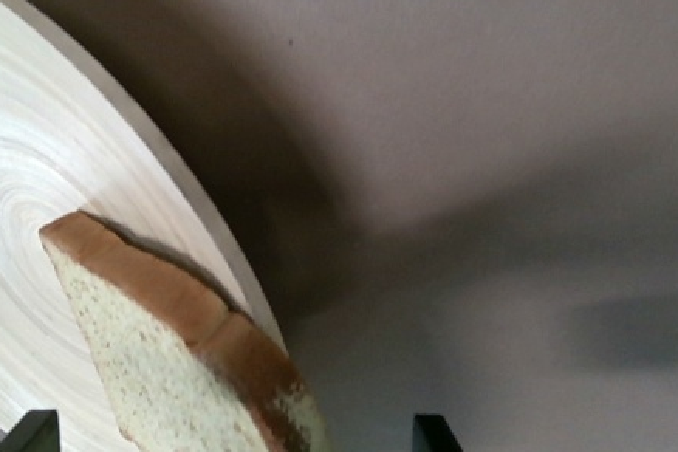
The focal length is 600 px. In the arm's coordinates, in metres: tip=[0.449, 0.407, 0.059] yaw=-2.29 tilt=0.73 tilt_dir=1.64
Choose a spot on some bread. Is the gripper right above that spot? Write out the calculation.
Bread: pixel (200, 415)
Going straight down, the gripper lands at: (241, 426)
Error right in the picture ≈ -0.021 m
Error up in the picture ≈ -0.016 m
Picture right, in the arm's axes = (cos(yaw), sin(yaw)) = (cos(-2.29), sin(-2.29)) = (-0.659, -0.752)
Picture up, in the arm's axes = (-sin(yaw), cos(yaw)) = (0.752, -0.659)
Move = error right × picture right + error up × picture up = -0.021 × (-0.659, -0.752) + (-0.016) × (0.752, -0.659) = (0.002, 0.026) m
Goal = tip + move = (0.449, 0.407) + (0.002, 0.026) = (0.451, 0.433) m
Distance to move = √(0.002² + 0.026²) = 0.026 m
Lined up (within 0.02 m)? 0.026 ≥ 0.02, so no
